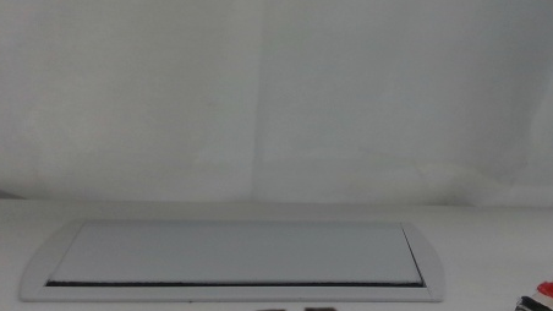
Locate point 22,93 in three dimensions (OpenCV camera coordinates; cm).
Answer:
(-24.0, -5.9, 54.9)

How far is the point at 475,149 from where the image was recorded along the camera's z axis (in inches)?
22.55

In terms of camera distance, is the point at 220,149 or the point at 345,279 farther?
the point at 220,149

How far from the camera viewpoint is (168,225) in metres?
0.538

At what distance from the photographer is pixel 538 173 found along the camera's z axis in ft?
1.906

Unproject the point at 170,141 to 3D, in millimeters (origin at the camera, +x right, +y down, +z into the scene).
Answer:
(-105, -14, 564)

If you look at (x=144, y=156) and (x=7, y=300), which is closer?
(x=7, y=300)

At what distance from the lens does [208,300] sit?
1.446 ft

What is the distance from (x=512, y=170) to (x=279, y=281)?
0.291 meters

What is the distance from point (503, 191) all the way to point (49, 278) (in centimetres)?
45.1

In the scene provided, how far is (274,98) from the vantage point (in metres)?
0.542

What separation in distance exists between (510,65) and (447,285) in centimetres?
22.7

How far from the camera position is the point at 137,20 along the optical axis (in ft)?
1.674

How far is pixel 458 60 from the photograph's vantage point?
52.7 centimetres

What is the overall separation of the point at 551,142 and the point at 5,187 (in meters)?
0.571

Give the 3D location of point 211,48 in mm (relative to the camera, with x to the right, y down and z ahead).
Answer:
(-61, -100, 521)

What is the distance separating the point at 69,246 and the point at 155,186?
111 millimetres

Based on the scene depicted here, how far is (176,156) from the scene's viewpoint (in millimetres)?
573

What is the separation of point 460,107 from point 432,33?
0.086m

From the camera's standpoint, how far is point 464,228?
540 mm
